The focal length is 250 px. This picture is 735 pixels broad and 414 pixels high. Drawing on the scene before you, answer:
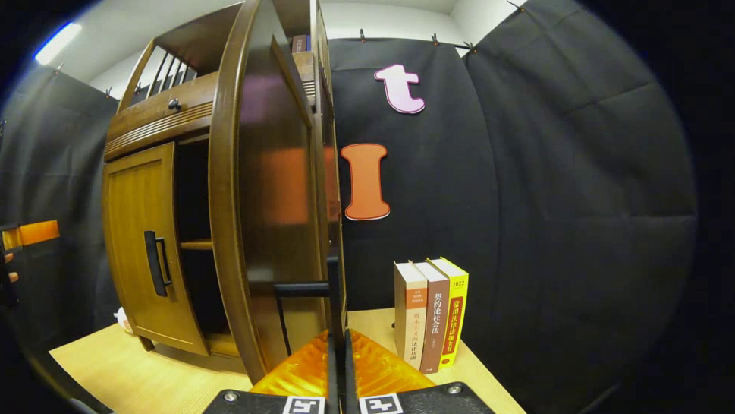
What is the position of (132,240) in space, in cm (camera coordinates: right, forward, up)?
(-51.6, 33.8, -7.8)

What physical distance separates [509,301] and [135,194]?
4.048 ft

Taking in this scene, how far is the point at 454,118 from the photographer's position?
0.915 m

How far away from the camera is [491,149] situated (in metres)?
0.908

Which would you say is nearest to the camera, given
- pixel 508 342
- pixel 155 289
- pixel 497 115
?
pixel 155 289

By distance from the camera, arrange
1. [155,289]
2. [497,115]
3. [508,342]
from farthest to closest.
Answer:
[497,115], [508,342], [155,289]

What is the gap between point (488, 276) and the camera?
2.838ft

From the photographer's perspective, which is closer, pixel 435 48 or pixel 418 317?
pixel 418 317

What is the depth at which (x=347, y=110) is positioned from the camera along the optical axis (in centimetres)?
88.2

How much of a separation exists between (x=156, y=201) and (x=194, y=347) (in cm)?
38.2

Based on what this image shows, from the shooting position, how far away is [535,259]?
0.685 m

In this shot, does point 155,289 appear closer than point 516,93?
Yes

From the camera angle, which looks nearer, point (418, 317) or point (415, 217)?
point (418, 317)

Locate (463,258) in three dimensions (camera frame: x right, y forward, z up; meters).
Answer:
(0.380, 0.877, -0.222)

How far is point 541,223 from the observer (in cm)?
67.6

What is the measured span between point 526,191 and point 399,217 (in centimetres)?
50.6

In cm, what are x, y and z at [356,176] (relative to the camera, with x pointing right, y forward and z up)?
(-4.0, 86.6, 12.4)

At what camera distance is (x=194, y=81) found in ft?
1.139

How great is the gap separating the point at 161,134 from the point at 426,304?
0.654m

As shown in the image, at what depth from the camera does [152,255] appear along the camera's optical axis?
0.310 metres

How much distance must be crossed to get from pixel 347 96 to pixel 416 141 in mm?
348

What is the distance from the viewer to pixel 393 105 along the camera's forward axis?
90.1 cm

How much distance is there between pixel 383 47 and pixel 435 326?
1.264m
